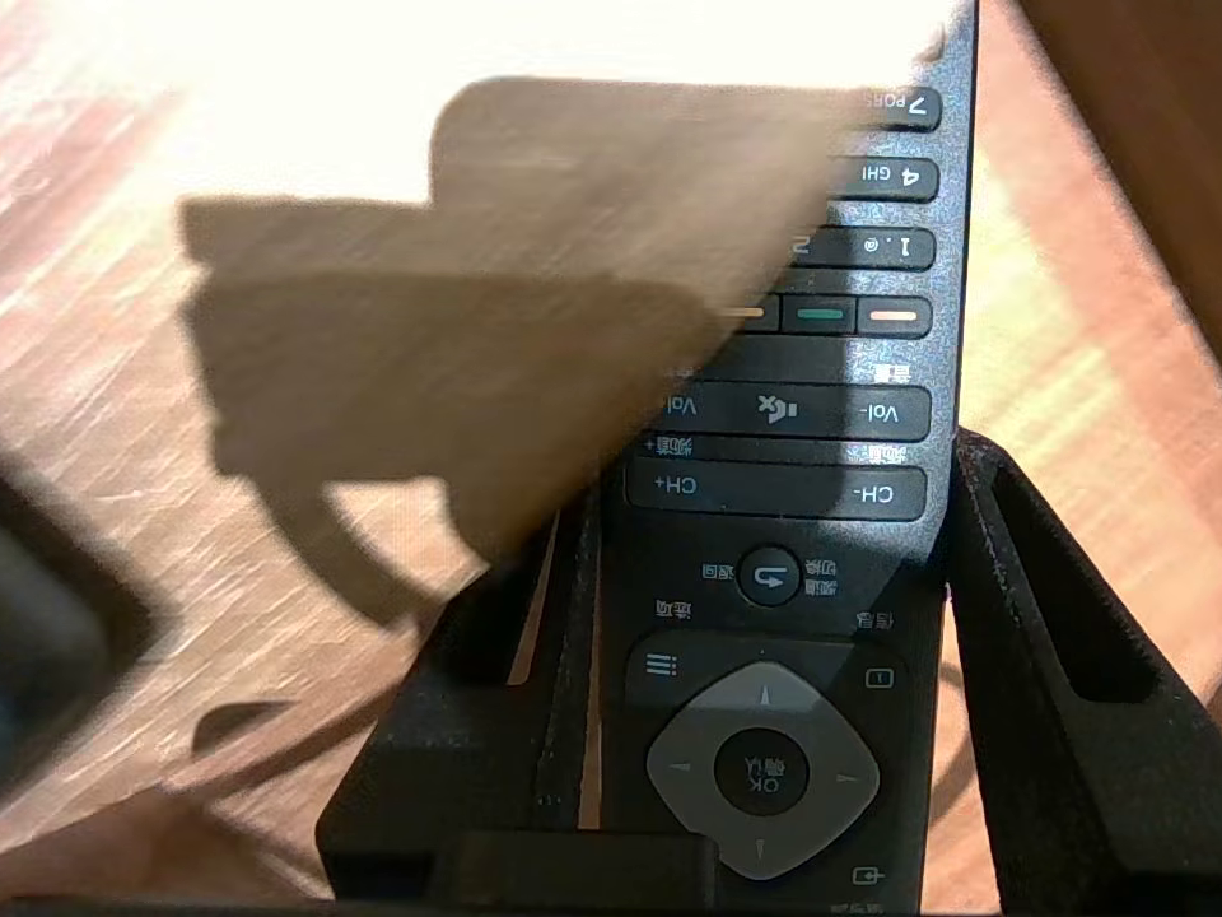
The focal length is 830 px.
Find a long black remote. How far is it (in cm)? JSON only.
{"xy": [774, 498], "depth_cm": 9.5}
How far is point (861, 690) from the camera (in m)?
0.096
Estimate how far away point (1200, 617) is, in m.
0.206
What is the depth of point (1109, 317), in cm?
18.4
